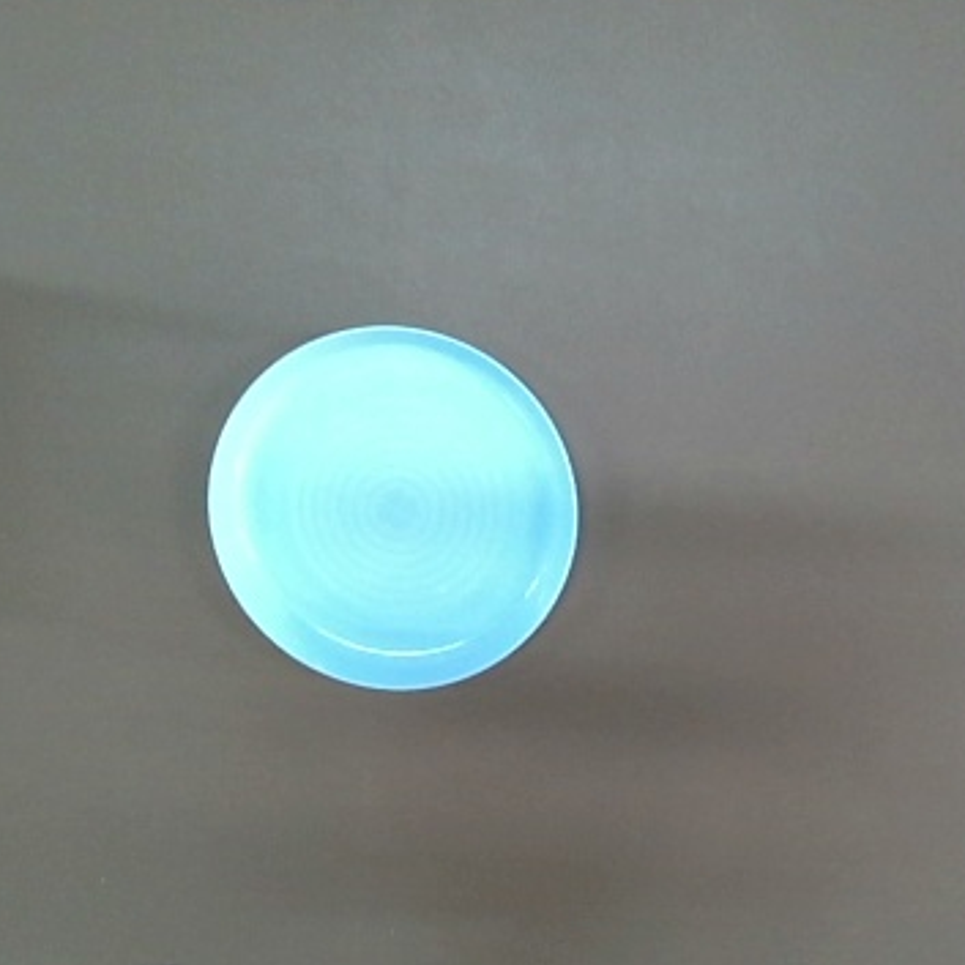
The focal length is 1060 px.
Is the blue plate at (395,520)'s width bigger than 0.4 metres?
No.
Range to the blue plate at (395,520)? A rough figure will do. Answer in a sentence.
It's about 0.55 metres away.
